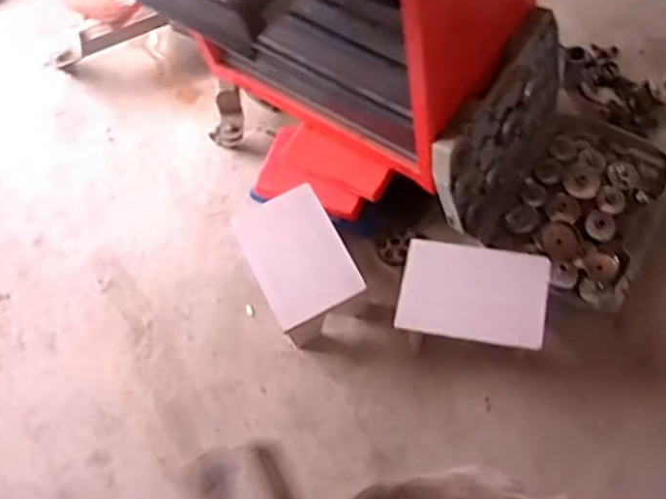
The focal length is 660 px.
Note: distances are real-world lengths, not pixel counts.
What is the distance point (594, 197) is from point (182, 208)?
1075 mm

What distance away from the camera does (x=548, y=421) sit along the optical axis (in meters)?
1.406

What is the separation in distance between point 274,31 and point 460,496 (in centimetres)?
121.7

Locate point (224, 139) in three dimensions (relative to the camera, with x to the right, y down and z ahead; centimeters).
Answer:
(-28.0, -30.0, 184.8)

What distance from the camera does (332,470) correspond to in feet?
5.053

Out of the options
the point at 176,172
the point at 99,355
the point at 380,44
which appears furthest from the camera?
the point at 176,172

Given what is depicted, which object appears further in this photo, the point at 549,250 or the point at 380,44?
the point at 549,250

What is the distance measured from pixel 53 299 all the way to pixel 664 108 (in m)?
1.682

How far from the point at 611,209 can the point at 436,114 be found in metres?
0.615

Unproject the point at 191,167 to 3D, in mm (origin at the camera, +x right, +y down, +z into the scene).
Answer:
(-367, -225, 1867)

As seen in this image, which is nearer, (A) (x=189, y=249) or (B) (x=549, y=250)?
(B) (x=549, y=250)

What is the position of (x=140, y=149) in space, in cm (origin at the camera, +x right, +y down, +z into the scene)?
(-51.6, -28.3, 194.2)

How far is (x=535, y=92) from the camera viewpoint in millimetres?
1562

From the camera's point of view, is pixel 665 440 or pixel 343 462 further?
pixel 343 462

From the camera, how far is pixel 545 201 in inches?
65.14

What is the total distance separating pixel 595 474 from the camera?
1358mm

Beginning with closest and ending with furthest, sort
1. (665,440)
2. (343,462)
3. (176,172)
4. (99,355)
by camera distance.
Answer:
(665,440), (343,462), (99,355), (176,172)

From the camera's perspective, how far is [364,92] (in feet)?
4.539

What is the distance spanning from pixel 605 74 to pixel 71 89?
1555 millimetres

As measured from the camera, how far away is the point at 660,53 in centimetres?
183.2

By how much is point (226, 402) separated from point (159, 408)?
151mm

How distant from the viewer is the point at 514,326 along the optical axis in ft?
4.468

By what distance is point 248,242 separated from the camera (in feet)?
5.038
